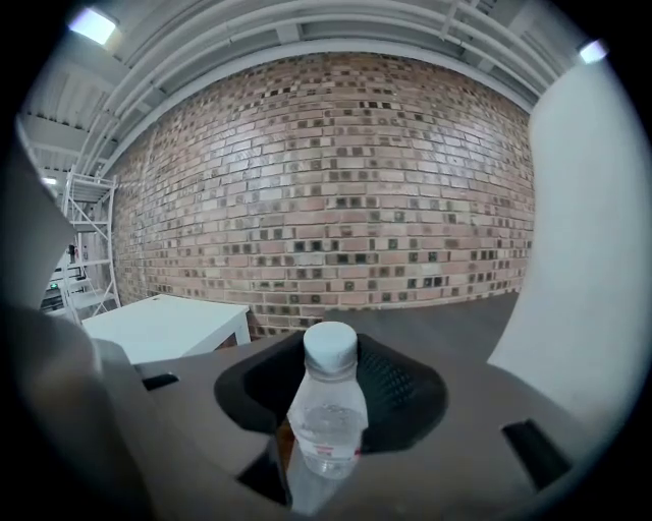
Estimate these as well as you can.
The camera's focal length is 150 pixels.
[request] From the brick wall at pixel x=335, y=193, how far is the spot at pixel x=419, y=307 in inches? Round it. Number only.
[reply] 25
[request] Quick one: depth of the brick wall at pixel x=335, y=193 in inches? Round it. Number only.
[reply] 25
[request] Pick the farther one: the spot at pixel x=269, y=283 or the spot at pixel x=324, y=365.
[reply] spot at pixel x=269, y=283
